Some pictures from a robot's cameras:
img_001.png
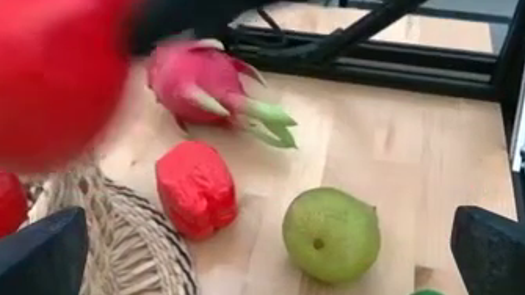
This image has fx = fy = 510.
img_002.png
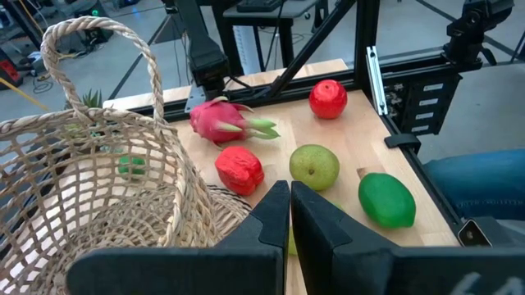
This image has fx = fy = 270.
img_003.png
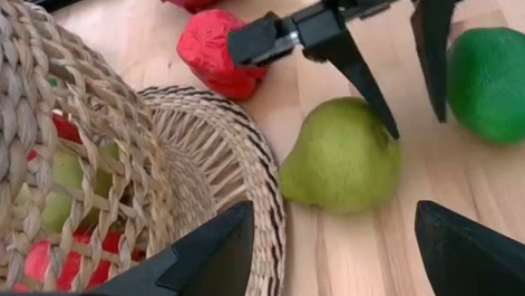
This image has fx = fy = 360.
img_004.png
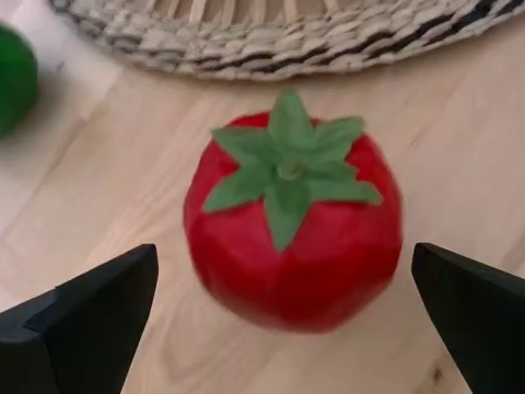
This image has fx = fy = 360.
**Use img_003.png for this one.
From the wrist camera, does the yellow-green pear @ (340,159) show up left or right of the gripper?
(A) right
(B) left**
(A)

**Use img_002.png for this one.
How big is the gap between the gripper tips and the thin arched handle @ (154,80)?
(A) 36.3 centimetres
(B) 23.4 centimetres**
(B)

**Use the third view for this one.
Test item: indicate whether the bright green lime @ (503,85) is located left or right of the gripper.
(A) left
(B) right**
(B)

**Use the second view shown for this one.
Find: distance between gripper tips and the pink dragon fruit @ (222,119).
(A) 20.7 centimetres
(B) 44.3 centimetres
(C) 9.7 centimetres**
(B)

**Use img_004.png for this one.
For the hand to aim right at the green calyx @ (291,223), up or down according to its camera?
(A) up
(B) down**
(A)

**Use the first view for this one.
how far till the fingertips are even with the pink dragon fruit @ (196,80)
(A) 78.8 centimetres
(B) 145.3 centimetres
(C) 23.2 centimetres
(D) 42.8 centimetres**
(D)

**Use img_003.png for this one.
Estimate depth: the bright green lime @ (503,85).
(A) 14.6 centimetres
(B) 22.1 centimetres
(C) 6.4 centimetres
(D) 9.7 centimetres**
(B)

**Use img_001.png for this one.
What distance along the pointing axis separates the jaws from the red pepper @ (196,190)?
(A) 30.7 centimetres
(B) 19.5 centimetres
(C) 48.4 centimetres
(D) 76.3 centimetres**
(A)

